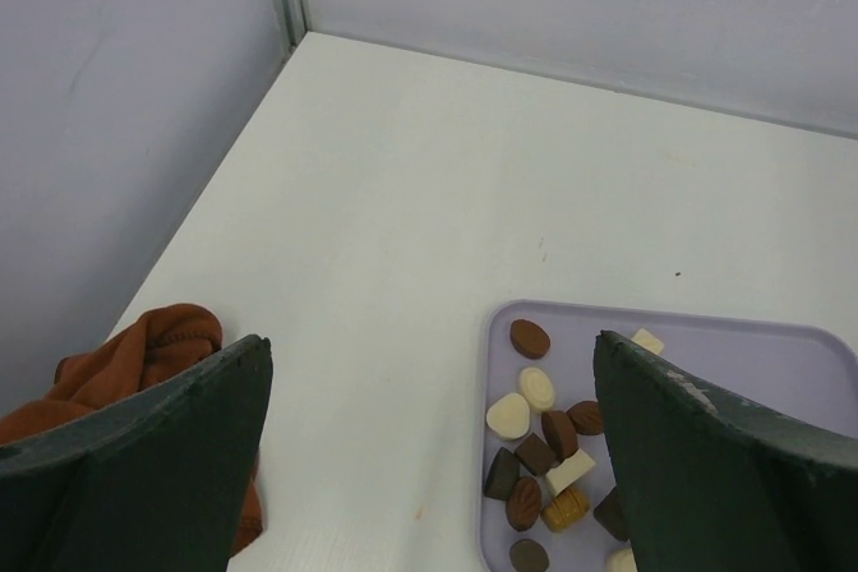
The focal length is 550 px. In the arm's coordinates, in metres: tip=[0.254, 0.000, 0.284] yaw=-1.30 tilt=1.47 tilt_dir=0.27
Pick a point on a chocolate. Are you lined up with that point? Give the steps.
Chocolate: at (535, 456)
Spot straight below the gripper: (424, 524)
Error right in the picture: about 0.078 m
Error up in the picture: about 0.041 m
Picture right, in the arm's axes = (cos(yaw), sin(yaw)) = (cos(-1.30), sin(-1.30)) = (0.267, -0.964)
Picture up, in the arm's axes = (-sin(yaw), cos(yaw)) = (0.964, 0.267)
Move = error right * picture right + error up * picture up = 0.078 * (0.267, -0.964) + 0.041 * (0.964, 0.267) = (0.060, -0.064) m
Target = tip + move = (0.254, 0.000) + (0.060, -0.064) = (0.314, -0.064) m
Length of the move = sqrt(0.060^2 + (-0.064)^2) = 0.088 m
Lined up (within 0.02 m)? 0.088 >= 0.02, so no
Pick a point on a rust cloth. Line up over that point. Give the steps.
Rust cloth: at (133, 364)
Spot straight below the gripper: (424, 524)
Error right in the picture: about -0.194 m
Error up in the picture: about 0.087 m
Picture right, in the arm's axes = (cos(yaw), sin(yaw)) = (cos(-1.30), sin(-1.30)) = (0.267, -0.964)
Picture up, in the arm's axes = (-sin(yaw), cos(yaw)) = (0.964, 0.267)
Move = error right * picture right + error up * picture up = -0.194 * (0.267, -0.964) + 0.087 * (0.964, 0.267) = (0.032, 0.210) m
Target = tip + move = (0.254, 0.000) + (0.032, 0.210) = (0.286, 0.210) m
Length of the move = sqrt(0.032^2 + 0.210^2) = 0.212 m
Lined up to begin with (within 0.02 m)? 0.212 >= 0.02, so no
